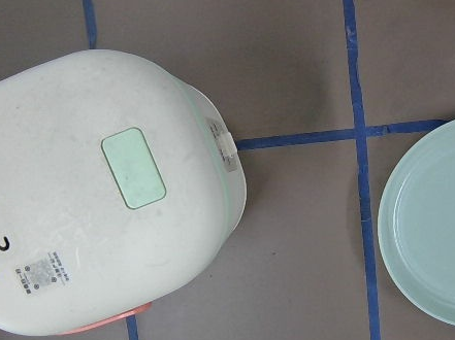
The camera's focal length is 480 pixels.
The pale green button at x=127, y=151 less wide than 4cm? True or false?
true
The pale green button at x=127, y=151 is how far from the camera?
28cm
Give me a length estimate for the pale green button at x=127, y=151.
4cm
